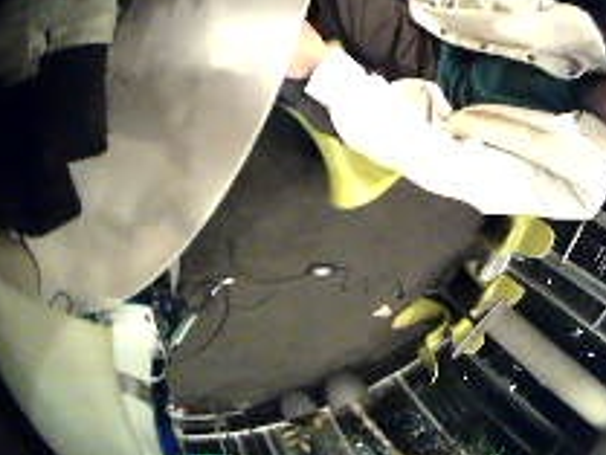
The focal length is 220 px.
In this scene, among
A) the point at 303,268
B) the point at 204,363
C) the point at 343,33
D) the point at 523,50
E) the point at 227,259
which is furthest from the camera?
the point at 204,363

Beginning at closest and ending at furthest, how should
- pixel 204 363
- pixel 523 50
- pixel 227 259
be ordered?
pixel 523 50
pixel 227 259
pixel 204 363

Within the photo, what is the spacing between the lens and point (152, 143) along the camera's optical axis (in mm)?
196

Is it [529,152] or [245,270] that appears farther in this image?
[245,270]

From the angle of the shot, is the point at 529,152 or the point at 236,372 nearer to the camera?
the point at 529,152

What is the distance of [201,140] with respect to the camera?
210 millimetres

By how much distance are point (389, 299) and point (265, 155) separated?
1.75 m

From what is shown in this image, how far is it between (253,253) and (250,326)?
0.67 m

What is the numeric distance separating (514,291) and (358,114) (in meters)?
3.03

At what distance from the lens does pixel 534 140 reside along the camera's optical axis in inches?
8.14

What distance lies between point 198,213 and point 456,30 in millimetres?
560

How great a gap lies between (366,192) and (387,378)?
340.9 cm

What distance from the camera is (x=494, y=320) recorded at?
234.4cm

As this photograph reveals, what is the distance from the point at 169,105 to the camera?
182mm

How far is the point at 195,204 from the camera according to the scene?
245 mm

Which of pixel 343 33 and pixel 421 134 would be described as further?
pixel 343 33

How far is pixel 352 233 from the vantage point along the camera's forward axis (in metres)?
1.35

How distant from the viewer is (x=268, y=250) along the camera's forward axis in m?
1.23

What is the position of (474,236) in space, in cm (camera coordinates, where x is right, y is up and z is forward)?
(188.0, -17.6, 198.6)

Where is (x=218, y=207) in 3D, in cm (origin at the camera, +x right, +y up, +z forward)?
(-39.8, 8.5, 101.8)

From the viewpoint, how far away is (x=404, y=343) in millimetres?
2824

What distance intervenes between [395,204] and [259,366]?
186.3cm

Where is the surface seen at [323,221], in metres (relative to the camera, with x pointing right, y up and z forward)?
(0.112, 0.030, 1.232)
